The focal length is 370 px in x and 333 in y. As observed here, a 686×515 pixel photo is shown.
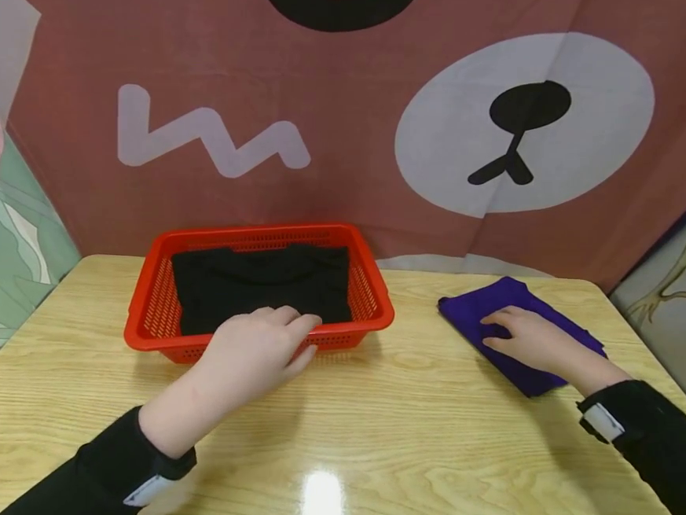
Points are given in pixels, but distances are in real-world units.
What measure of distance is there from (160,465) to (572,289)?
727 mm

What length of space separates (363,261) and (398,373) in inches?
7.62

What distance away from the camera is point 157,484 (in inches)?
10.37

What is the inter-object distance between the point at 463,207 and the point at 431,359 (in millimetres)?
272

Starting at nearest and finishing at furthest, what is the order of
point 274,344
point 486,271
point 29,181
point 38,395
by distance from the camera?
point 274,344 < point 38,395 < point 29,181 < point 486,271

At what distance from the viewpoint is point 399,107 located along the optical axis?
516mm

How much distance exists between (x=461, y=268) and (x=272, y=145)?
0.43 m

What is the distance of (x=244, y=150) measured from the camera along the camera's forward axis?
55.3 centimetres

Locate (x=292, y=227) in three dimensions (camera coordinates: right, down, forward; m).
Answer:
(-0.088, -0.058, 0.637)

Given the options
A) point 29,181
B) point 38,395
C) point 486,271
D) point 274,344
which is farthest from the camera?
point 486,271

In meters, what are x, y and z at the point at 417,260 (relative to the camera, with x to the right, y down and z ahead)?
(0.142, 0.007, 0.726)

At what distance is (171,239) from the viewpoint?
1.942 ft

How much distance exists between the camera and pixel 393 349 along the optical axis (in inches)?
22.94

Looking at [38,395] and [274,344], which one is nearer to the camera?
[274,344]

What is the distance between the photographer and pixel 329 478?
42.3 cm

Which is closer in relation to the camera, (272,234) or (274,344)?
(274,344)

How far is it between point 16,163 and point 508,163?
728 millimetres

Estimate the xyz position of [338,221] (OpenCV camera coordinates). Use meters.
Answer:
(-0.008, -0.070, 0.655)

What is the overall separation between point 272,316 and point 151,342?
19.3 centimetres

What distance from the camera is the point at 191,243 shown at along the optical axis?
0.61m

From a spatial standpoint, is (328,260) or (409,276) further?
(409,276)

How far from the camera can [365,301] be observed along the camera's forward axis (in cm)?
57.7

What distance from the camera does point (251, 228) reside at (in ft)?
2.05
